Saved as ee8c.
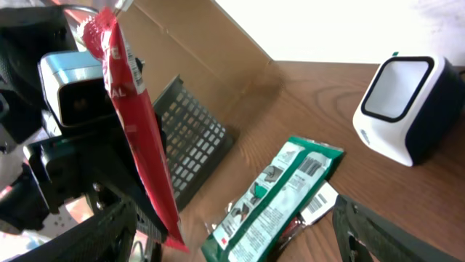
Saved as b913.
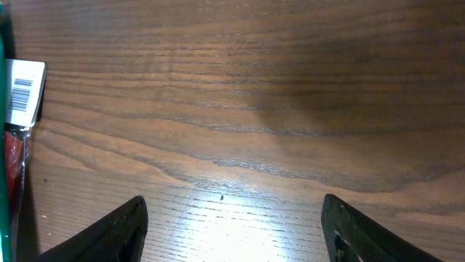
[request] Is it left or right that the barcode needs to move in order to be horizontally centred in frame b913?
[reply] right
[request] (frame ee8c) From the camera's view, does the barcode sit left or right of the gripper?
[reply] right
